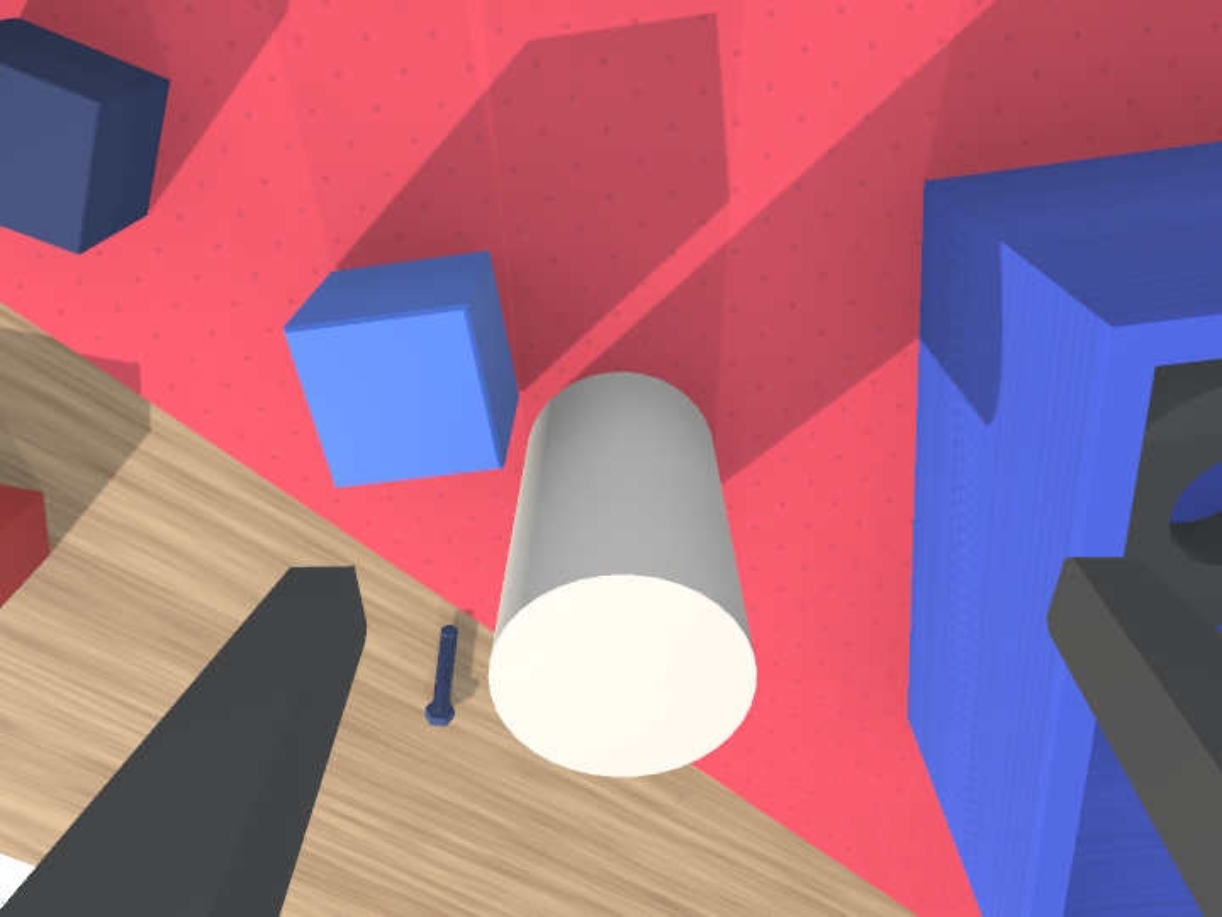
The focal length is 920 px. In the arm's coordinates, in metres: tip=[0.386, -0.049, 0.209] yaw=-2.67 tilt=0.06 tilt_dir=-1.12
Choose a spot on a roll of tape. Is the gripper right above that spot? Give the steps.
Roll of tape: pixel (1166, 472)
Where the gripper would land: (664, 287)
Offset right in the image ≈ 0.117 m
Offset up in the image ≈ -0.039 m
Image right, in the arm's axes = (cos(yaw), sin(yaw)) = (cos(-2.67), sin(-2.67)) = (-0.891, -0.454)
Image up, in the arm's axes = (-sin(yaw), cos(yaw)) = (0.454, -0.891)
Move = offset right × image right + offset up × image up = 0.117 × (-0.891, -0.454) + (-0.039) × (0.454, -0.891) = (-0.122, -0.018) m
New position = tip + move = (0.386, -0.049) + (-0.122, -0.018) = (0.264, -0.067) m
Distance to move = √((-0.122)² + (-0.018)²) = 0.123 m
Lined up (within 0.02 m)? 0.123 ≥ 0.02, so no
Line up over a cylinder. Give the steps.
Cylinder: pixel (622, 586)
Where the gripper would land: (664, 287)
Offset right in the image ≈ -0.011 m
Offset up in the image ≈ -0.024 m
Image right, in the arm's axes = (cos(yaw), sin(yaw)) = (cos(-2.67), sin(-2.67)) = (-0.891, -0.454)
Image up, in the arm's axes = (-sin(yaw), cos(yaw)) = (0.454, -0.891)
Move = offset right × image right + offset up × image up = -0.011 × (-0.891, -0.454) + (-0.024) × (0.454, -0.891) = (-0.001, 0.026) m
New position = tip + move = (0.386, -0.049) + (-0.001, 0.026) = (0.385, -0.023) m
Distance to move = √((-0.001)² + 0.026²) = 0.026 m
Lined up to begin with (within 0.02 m)? 0.026 ≥ 0.02, so no
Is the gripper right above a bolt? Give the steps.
Bolt: pixel (440, 702)
Where the gripper would land: (664, 287)
Offset right in the image ≈ -0.065 m
Offset up in the image ≈ -0.126 m
Image right, in the arm's axes = (cos(yaw), sin(yaw)) = (cos(-2.67), sin(-2.67)) = (-0.891, -0.454)
Image up, in the arm's axes = (-sin(yaw), cos(yaw)) = (0.454, -0.891)
Move = offset right × image right + offset up × image up = -0.065 × (-0.891, -0.454) + (-0.126) × (0.454, -0.891) = (0.001, 0.142) m
New position = tip + move = (0.386, -0.049) + (0.001, 0.142) = (0.387, 0.093) m
Distance to move = √(0.001² + 0.142²) = 0.142 m
Lined up (within 0.02 m)? 0.142 ≥ 0.02, so no
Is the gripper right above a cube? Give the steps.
Cube: pixel (73, 138)
Where the gripper would land: (664, 287)
Offset right in the image ≈ -0.111 m
Offset up in the image ≈ 0.040 m
Image right, in the arm's axes = (cos(yaw), sin(yaw)) = (cos(-2.67), sin(-2.67)) = (-0.891, -0.454)
Image up, in the arm's axes = (-sin(yaw), cos(yaw)) = (0.454, -0.891)
Move = offset right × image right + offset up × image up = -0.111 × (-0.891, -0.454) + 0.040 × (0.454, -0.891) = (0.117, 0.015) m
New position = tip + move = (0.386, -0.049) + (0.117, 0.015) = (0.503, -0.034) m
Distance to move = √(0.117² + 0.015²) = 0.118 m
Lined up (within 0.02 m)? 0.118 ≥ 0.02, so no
